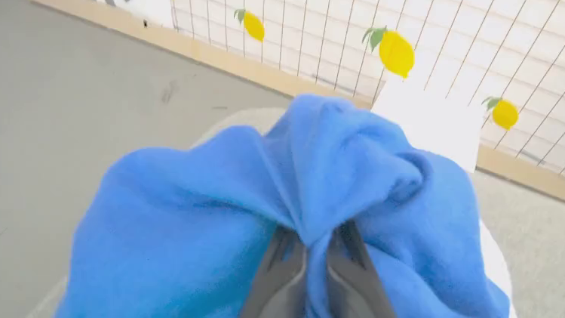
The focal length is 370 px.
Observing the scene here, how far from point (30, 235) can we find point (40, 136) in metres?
0.26

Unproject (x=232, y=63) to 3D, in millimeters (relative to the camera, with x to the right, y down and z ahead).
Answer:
(-128, -247, 980)

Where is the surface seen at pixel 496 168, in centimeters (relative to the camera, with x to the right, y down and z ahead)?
(49.2, 2.1, 82.3)

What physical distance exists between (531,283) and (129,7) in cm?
108.2

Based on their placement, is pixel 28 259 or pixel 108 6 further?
pixel 108 6

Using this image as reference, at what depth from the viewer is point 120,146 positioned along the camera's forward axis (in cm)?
80.2

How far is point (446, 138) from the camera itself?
2.285 ft

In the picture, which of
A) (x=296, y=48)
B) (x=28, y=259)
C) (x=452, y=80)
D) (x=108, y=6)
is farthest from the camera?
(x=108, y=6)

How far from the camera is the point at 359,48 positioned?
2.648ft

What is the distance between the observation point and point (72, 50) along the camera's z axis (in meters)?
1.03

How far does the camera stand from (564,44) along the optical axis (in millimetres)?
630

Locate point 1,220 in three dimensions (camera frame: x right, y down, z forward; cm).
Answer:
(-49.6, 10.8, 65.5)

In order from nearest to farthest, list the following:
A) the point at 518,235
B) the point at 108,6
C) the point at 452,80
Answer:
the point at 518,235 < the point at 452,80 < the point at 108,6

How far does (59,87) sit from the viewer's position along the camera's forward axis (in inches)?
36.53

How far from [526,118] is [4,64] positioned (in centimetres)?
124.2

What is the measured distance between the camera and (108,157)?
781 millimetres

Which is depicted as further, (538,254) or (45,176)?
(45,176)

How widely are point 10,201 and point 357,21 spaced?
0.75 m

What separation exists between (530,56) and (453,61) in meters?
0.13

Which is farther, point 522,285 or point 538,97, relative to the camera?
point 538,97

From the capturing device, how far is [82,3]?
1085 millimetres

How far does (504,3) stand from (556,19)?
0.09m

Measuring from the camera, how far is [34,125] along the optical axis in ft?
2.72
